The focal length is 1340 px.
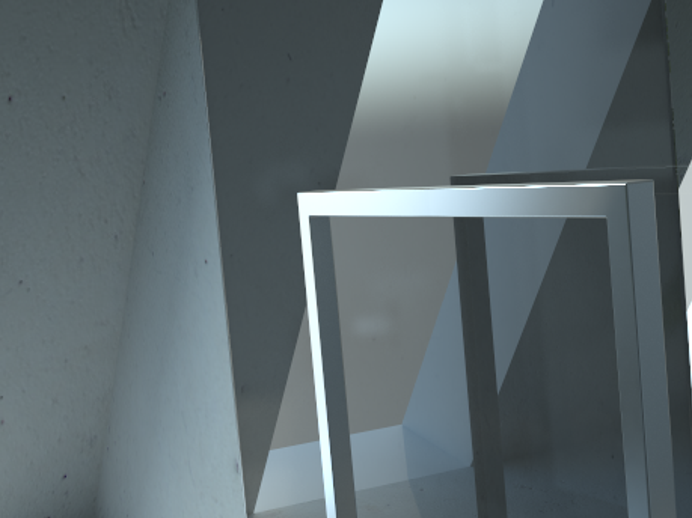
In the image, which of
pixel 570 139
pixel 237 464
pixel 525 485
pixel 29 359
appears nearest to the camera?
pixel 570 139

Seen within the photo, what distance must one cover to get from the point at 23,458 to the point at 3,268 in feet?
1.83

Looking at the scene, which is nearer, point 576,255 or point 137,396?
point 576,255

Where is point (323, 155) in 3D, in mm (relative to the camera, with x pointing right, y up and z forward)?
(-32, 146, 1887)

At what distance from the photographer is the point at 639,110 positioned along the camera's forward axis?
129 cm

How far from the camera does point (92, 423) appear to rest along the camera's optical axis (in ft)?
9.68

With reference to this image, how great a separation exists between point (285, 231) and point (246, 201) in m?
0.15

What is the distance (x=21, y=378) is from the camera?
2764mm

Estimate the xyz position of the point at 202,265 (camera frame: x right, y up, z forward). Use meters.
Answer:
(-0.25, -0.01, 2.34)

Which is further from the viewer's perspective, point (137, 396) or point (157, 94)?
point (137, 396)

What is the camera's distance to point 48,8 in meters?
2.25

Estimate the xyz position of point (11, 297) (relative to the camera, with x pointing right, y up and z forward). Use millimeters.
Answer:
(-661, -76, 2612)

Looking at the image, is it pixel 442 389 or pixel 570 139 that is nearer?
pixel 570 139

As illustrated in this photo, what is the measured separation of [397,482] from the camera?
1.81m

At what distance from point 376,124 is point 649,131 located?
1.72ft

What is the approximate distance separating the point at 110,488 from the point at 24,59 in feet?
3.69

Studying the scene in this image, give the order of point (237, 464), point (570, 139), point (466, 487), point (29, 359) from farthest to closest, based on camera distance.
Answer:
point (29, 359) → point (237, 464) → point (466, 487) → point (570, 139)

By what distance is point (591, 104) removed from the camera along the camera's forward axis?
1355mm

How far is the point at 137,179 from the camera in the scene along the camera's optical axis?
2566 mm

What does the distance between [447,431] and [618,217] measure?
0.60 meters

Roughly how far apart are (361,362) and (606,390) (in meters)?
0.53

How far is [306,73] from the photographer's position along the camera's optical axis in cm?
190

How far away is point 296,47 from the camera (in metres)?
1.92
